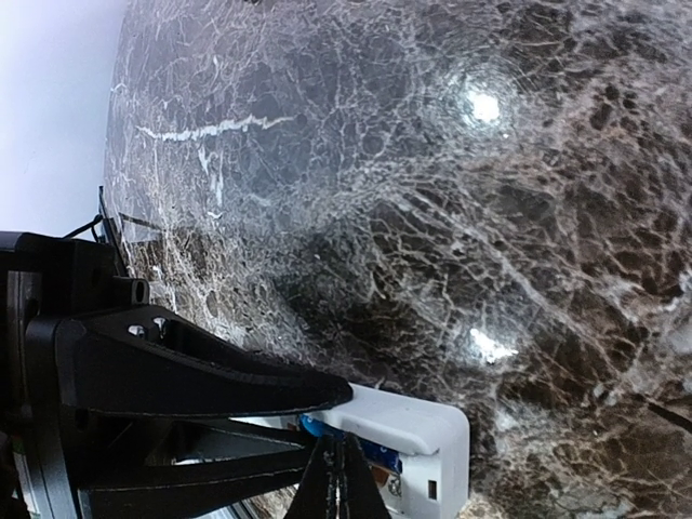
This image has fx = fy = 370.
<question>In this picture, how far from the camera is the point at (558,62), in inches?</question>
<answer>2.4</answer>
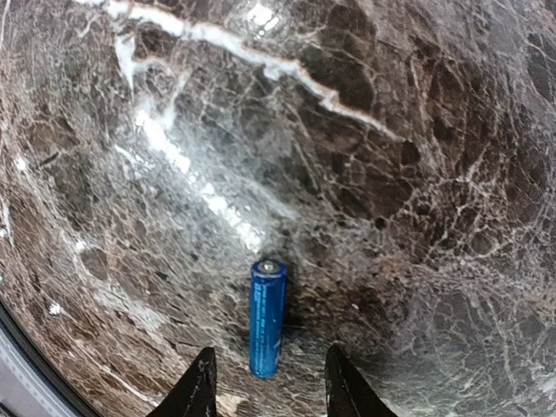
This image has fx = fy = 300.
<question>In this picture, how far from the camera is the point at (494,187), in inches?</question>
<answer>2.6</answer>
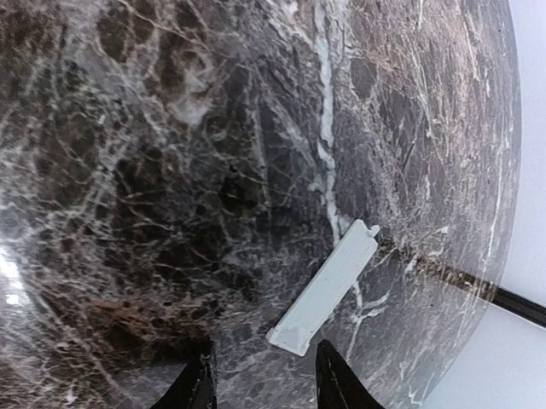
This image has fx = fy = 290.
<question>In this picture, how far from the camera is the point at (271,79), in inches?</question>
<answer>3.2</answer>
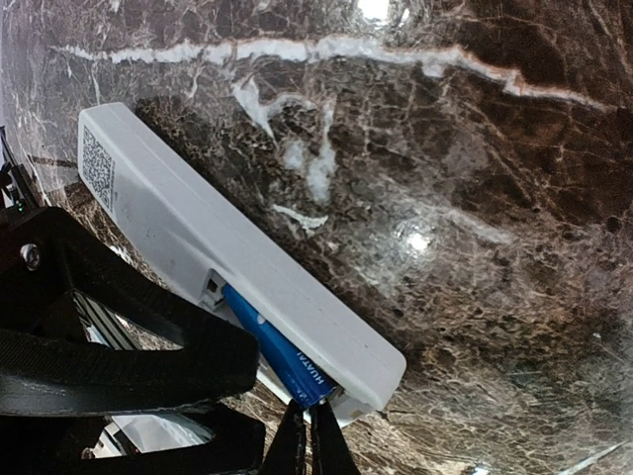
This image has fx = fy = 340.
<question>In this picture, how far from the camera is the point at (432,447), in inches?</question>
<answer>4.0</answer>
